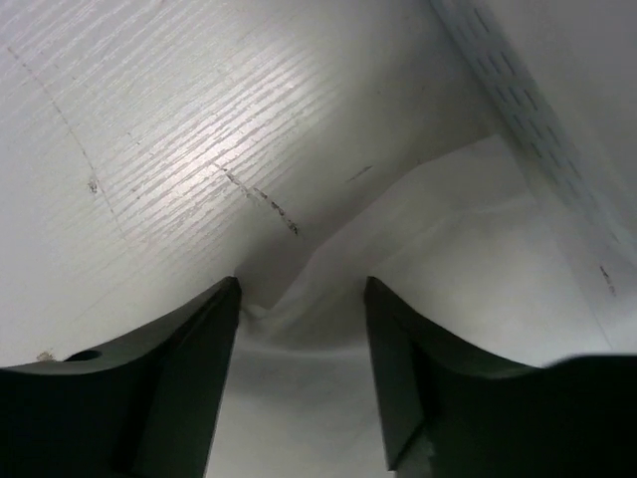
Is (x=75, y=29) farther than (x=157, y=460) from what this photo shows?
Yes

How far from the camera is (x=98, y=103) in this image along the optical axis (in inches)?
5.15

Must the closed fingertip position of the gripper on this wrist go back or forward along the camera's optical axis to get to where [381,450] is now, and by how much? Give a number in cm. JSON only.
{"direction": "forward", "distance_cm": 2.0}

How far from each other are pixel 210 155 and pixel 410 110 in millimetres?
72

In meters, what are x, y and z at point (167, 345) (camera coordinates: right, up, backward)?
(-0.033, -0.022, -0.084)

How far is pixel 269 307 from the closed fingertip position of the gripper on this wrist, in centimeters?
1.5

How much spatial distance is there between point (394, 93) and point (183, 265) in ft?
0.322

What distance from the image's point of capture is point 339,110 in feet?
0.443

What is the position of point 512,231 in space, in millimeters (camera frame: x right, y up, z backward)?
(74, 5, -148)

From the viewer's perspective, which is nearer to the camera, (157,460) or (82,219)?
(157,460)

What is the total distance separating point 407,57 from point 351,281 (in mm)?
82

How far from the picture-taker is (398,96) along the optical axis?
0.135 m

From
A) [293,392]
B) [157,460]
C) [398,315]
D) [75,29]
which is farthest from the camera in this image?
[293,392]

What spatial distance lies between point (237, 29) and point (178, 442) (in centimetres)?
12.3

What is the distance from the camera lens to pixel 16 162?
134mm

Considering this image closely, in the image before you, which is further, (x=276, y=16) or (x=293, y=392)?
(x=293, y=392)

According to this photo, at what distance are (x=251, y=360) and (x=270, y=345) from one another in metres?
0.010

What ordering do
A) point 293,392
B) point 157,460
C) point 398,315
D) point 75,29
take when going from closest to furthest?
point 157,460 < point 398,315 < point 75,29 < point 293,392

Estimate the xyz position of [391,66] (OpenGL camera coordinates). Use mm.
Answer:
(25, 61, -132)

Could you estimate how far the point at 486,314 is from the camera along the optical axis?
156mm

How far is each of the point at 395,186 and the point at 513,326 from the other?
76 millimetres

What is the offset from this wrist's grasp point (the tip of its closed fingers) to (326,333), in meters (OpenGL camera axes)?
(0.010, -0.018, -0.006)

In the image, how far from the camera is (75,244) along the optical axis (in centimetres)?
14.2

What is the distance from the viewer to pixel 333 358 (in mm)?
158

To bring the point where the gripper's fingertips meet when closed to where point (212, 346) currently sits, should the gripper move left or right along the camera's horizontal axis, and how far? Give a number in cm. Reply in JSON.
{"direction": "left", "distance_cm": 2.5}

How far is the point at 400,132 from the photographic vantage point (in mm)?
138

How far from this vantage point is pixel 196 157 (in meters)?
0.137
